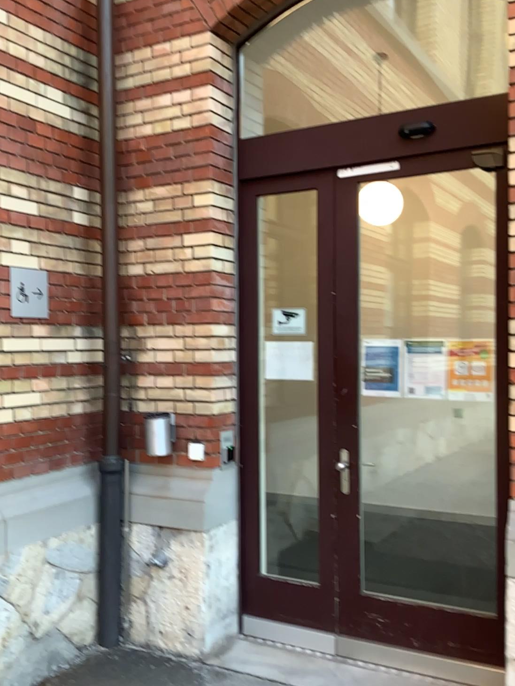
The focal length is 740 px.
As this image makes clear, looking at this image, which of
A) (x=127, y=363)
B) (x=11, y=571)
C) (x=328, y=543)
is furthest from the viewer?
(x=127, y=363)

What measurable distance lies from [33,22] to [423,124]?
81.8 inches

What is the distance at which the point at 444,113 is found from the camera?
3623mm

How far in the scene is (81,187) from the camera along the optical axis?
4.23 meters

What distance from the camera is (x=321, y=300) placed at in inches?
156

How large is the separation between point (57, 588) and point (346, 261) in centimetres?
230

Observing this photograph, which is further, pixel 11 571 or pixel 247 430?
pixel 247 430

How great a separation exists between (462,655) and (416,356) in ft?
4.79

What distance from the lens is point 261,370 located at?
419cm

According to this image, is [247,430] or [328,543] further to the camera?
[247,430]

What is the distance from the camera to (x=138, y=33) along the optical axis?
13.6 ft

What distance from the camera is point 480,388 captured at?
11.9 feet

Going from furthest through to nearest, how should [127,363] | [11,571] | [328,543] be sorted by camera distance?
[127,363] > [328,543] > [11,571]

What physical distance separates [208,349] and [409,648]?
5.99 ft

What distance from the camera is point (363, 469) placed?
12.8 feet

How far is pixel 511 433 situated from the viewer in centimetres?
321

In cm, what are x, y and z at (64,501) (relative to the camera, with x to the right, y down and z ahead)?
(-103, 85, 396)

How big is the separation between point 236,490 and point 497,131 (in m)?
2.29

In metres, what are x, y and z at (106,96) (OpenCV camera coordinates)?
(-0.85, -1.40, 4.21)

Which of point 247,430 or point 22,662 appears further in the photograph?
point 247,430

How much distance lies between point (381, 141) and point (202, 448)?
184 centimetres

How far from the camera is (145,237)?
4.14m

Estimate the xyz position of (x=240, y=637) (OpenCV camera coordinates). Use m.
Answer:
(-0.09, 1.61, 4.04)
